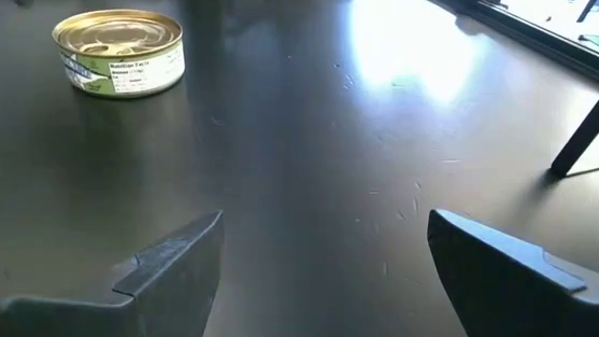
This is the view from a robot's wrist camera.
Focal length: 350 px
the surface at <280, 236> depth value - 174 millimetres
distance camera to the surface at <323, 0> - 487 millimetres
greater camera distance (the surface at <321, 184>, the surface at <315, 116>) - the surface at <315, 116>
